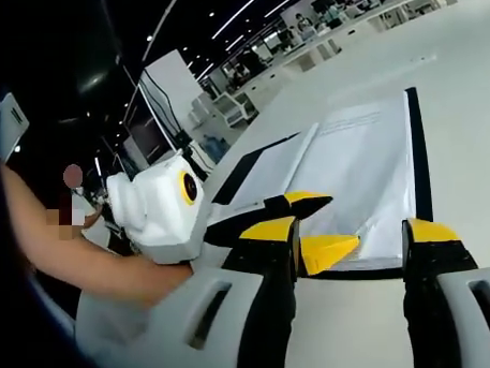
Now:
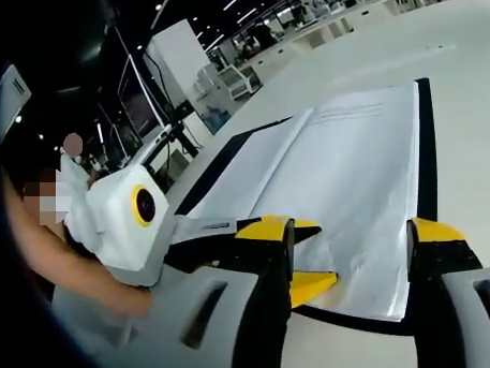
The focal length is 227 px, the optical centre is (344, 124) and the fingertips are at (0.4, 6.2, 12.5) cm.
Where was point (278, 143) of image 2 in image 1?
[290, 157]
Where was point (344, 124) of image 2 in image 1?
[346, 134]
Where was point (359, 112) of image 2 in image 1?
[358, 121]
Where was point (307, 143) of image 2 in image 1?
[316, 154]
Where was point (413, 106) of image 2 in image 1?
[404, 114]
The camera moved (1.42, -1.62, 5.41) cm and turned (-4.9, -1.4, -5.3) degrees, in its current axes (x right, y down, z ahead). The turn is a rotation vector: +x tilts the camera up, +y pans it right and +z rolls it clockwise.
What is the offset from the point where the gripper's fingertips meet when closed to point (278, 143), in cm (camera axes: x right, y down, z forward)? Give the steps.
In image 1: (290, 157)
Lens distortion: small
Without the rotation = (290, 157) rotated by (4.9, 1.4, 5.3) degrees = (294, 132)
Parallax in x = 294 - 278 = 16 px
Pixels from centre = 294 - 344 = -50 px
Depth = (focal length * move right - pixels from centre * move ahead) / parallax = (227 * 1.42 - (-50) * 5.41) / 16 = (322.34 - (-270.5)) / 16 = 592.84 / 16 = 37.1 cm
Right of the camera ~ -11.2 cm
Down from the camera ~ 3.2 cm
From the fingertips = (right, down, depth) - fingertips = (-11.2, 3.2, 37.1) - (0.4, 6.2, 12.5) = (-11.6, -3.0, 24.6) cm
Between the fingers? no
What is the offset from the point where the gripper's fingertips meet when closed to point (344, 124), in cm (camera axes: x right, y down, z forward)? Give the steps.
In image 1: (346, 134)
Lens distortion: too large to triangulate
Estimated depth ~ 30.4 cm
Right of the camera = (x - centre x) * depth / focal length = (344 - 344) * 30.4 / 227 = 0.0 cm
Down from the camera = (y - centre y) * depth / focal length = (124 - 124) * 30.4 / 227 = 0.0 cm
From the fingertips = (right, down, depth) - fingertips = (0.0, 0.0, 30.4) - (0.4, 6.2, 12.5) = (-0.4, -6.2, 17.9) cm
Between the fingers? no
